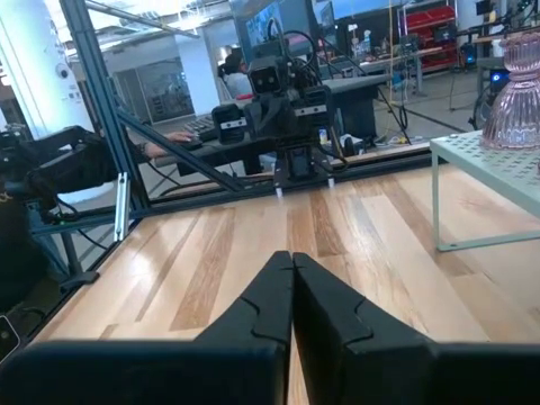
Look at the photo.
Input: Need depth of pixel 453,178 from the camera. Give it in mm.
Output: Close to 630 mm.
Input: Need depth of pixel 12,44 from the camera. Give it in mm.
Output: Close to 3248 mm.
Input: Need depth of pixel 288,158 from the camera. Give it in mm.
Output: Close to 743 mm.
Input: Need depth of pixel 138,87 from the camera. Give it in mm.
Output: Close to 4025 mm.
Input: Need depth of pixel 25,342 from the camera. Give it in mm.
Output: Close to 416 mm.
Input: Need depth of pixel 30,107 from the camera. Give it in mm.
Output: Close to 3418 mm.
